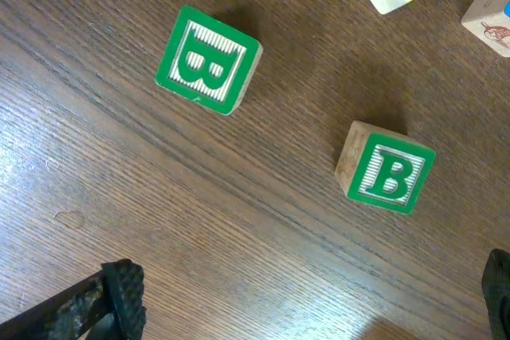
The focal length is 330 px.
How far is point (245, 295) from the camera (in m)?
0.182
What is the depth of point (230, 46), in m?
0.117
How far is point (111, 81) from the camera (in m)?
0.146
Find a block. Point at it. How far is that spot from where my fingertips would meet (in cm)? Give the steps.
Where the fingertips would meet: at (300, 276), depth ≈ 9.5 cm
Block: at (212, 54), depth ≈ 11.8 cm
Ahead = object depth − fingertip depth = 11.8 − 9.5 = 2.3 cm
Right of the fingertips ≈ -3.2 cm
Down from the fingertips ≈ -7.2 cm
Straight-line distance = √(ahead² + right² + down²) = √(2.3² + (-3.2)² + (-7.2)²) = 8.2 cm
